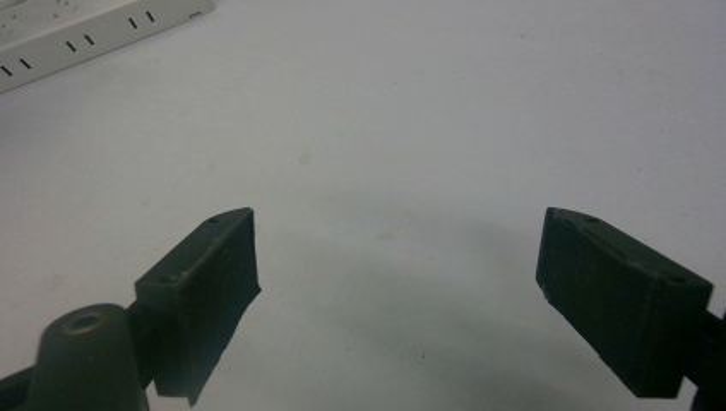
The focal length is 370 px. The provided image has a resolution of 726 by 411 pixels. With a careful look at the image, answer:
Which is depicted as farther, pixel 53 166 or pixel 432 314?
pixel 53 166

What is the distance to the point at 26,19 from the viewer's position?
0.269 m

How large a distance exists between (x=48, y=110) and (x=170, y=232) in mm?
167

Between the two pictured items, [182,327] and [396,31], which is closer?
[182,327]

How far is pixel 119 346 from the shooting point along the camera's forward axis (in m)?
0.053

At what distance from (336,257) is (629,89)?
161 millimetres

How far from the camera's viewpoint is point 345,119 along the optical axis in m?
0.197

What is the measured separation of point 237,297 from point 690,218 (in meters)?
0.159

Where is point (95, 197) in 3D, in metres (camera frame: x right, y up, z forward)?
(-0.141, 0.004, 0.194)

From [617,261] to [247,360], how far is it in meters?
0.119

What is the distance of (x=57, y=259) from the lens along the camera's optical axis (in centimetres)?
17.4

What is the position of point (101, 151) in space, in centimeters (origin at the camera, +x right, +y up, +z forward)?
(-15.3, 3.1, 21.6)

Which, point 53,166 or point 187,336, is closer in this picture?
point 187,336

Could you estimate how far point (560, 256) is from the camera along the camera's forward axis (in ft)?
0.291

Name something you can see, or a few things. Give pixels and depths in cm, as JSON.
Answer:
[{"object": "strip", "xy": [88, 35], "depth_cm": 25.5}]

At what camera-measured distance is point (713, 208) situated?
13.7 centimetres

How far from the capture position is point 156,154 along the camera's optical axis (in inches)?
8.11

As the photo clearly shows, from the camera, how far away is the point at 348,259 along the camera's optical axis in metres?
0.150
